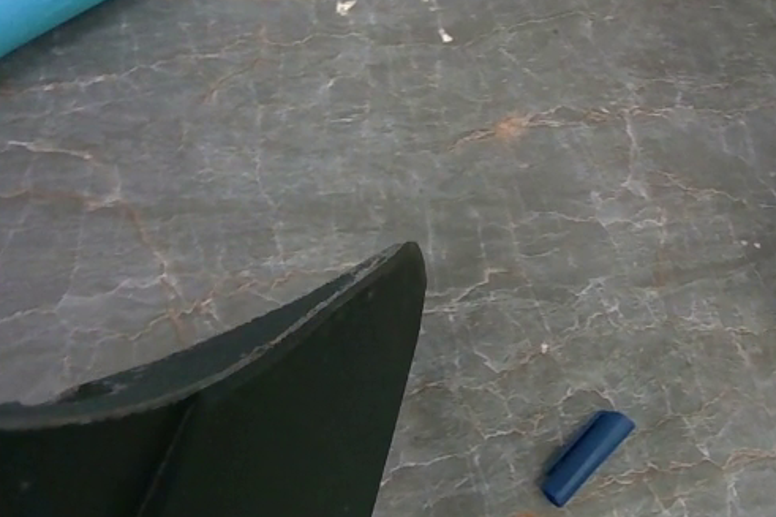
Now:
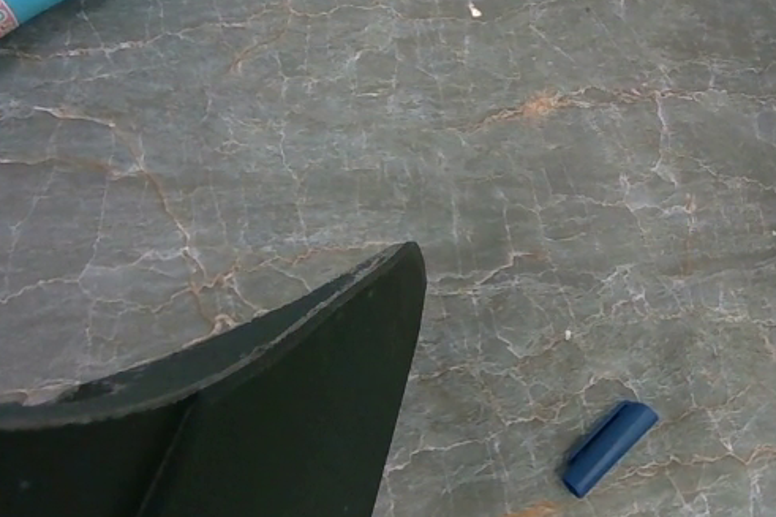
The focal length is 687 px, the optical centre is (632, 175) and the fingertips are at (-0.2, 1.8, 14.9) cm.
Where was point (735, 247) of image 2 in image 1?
[706, 257]
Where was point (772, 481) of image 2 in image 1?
[748, 484]
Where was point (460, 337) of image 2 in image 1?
[438, 354]
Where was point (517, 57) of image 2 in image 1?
[488, 80]
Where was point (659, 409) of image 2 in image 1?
[636, 417]
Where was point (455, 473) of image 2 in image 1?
[436, 488]
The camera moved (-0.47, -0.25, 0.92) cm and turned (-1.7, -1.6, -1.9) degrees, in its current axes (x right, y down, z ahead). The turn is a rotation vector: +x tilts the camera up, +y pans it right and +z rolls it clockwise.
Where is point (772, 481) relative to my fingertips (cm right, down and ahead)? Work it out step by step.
In image 1: (748, 484)
Lens distortion: small
Corrected for the turn = (748, 484) rotated by (1.7, 1.6, 1.9) degrees = (756, 465)
Disparity in x = 756 - 772 = -16 px
Pixels from centre = 756 - 632 = 124 px
Depth = (focal length × move right - pixels from centre × move ahead) / disparity = (687 × (-0.47) - 124 × 0.92) / (-16) = (-322.89 - 114.08) / (-16) = -436.97 / (-16) = 27.3 cm
Right of the camera = (x - centre x) × depth / focal length = (772 - 632) × 27.3 / 687 = 5.6 cm
Down from the camera = (y - centre y) × depth / focal length = (481 - 175) × 27.3 / 687 = 12.2 cm
Offset = (right, down, depth) - fingertips = (5.6, 12.2, 27.3) - (-0.2, 1.8, 14.9) = (5.8, 10.4, 12.4) cm
Would the fingertips close on that exact spot? no
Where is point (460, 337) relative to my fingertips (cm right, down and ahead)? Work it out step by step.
In image 1: (438, 354)
Lens distortion: small
Corrected for the turn = (438, 354) rotated by (1.7, 1.6, 1.9) degrees = (454, 325)
Disparity in y = 325 - 337 = -12 px
Pixels from centre = 325 - 175 = 150 px
Depth = (focal length × move down - pixels from centre × move ahead) / disparity = (687 × (-0.25) - 150 × 0.92) / (-12) = (-171.75 - 138) / (-12) = -309.75 / (-12) = 25.8 cm
Right of the camera = (x - centre x) × depth / focal length = (460 - 632) × 25.8 / 687 = -6.5 cm
Down from the camera = (y - centre y) × depth / focal length = (337 - 175) × 25.8 / 687 = 6.1 cm
Offset = (right, down, depth) - fingertips = (-6.5, 6.1, 25.8) - (-0.2, 1.8, 14.9) = (-6.3, 4.3, 10.9) cm
Would the fingertips close on that exact spot? no
